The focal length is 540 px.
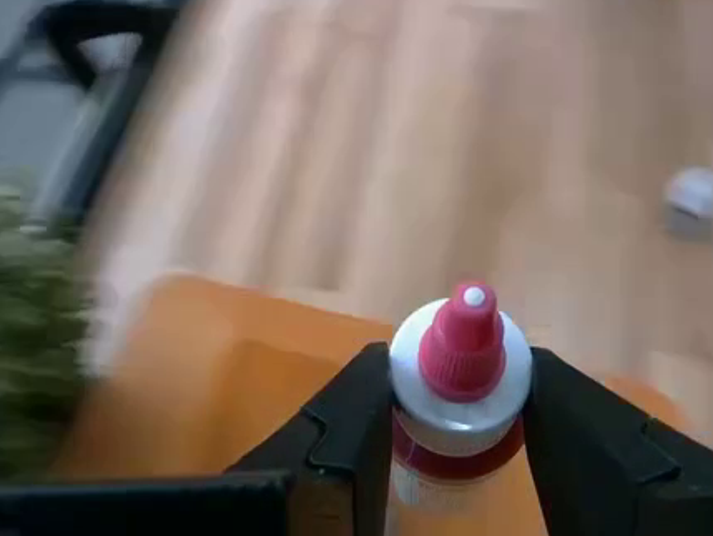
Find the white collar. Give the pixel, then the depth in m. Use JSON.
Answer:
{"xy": [459, 416], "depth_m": 0.088}

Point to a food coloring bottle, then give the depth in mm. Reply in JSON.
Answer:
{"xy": [462, 378], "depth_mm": 85}

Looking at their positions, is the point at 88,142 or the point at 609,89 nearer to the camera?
the point at 609,89

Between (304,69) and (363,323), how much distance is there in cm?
21.1

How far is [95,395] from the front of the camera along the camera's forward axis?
0.336 meters

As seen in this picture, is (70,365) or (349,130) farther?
(349,130)

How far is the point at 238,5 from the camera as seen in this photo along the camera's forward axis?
0.463 metres

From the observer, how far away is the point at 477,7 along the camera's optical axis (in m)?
0.410

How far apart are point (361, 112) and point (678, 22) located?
239 mm

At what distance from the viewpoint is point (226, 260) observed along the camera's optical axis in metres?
0.358

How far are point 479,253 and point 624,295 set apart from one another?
0.286 feet

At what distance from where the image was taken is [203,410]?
316mm

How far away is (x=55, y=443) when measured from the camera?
0.221m

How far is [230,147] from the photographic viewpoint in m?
0.397

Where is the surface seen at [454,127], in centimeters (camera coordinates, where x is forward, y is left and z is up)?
(36.5, -6.8, 9.6)

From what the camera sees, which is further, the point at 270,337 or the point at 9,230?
the point at 270,337

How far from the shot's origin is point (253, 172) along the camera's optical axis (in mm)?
383

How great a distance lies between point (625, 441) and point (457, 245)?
26.7cm

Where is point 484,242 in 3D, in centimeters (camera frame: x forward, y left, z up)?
(32.4, -7.9, 1.6)
